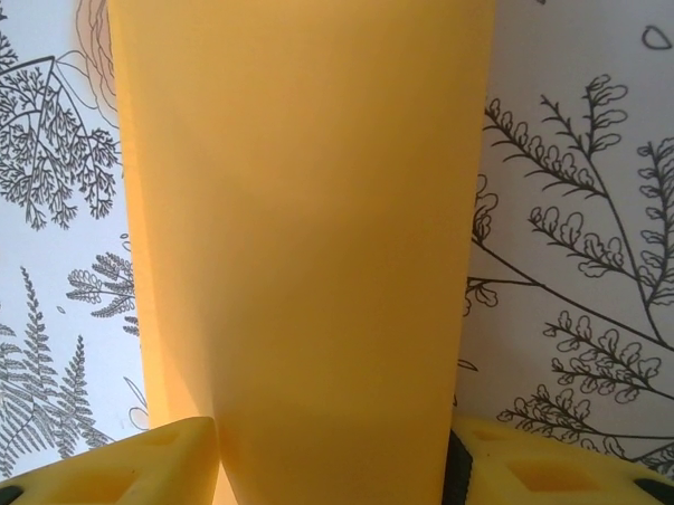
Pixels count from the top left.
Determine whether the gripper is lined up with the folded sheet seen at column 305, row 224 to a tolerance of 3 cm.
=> Nope.
